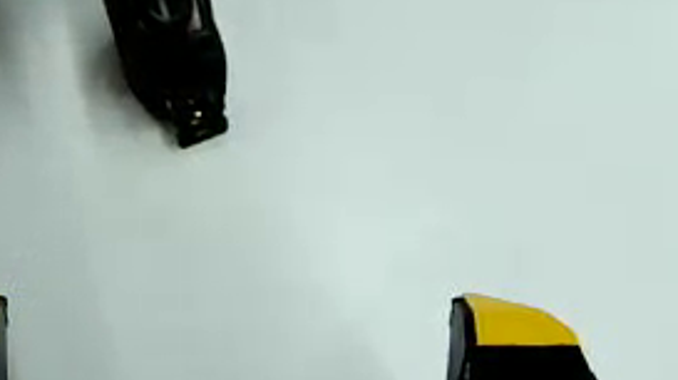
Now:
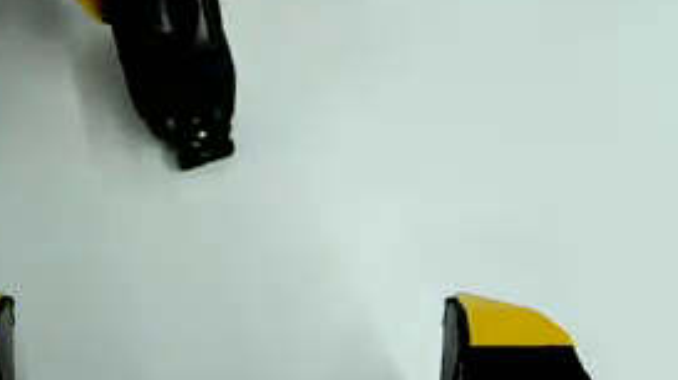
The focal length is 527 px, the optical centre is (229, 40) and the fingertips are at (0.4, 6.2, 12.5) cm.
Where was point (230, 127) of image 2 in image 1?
[224, 107]
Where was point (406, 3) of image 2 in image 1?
out of view
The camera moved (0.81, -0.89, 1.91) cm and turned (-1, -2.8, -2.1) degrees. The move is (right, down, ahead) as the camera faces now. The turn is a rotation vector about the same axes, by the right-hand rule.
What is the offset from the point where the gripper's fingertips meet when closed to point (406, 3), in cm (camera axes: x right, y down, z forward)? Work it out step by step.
In image 1: out of view, so can't triangulate
Depth ≈ 28.0 cm
Right of the camera ≈ 9.8 cm
Down from the camera ≈ -2.1 cm
From the fingertips = (right, down, depth) - fingertips = (9.8, -2.1, 28.0) - (0.4, 6.2, 12.5) = (9.4, -8.3, 15.5) cm
Is that point where the fingertips would close? no
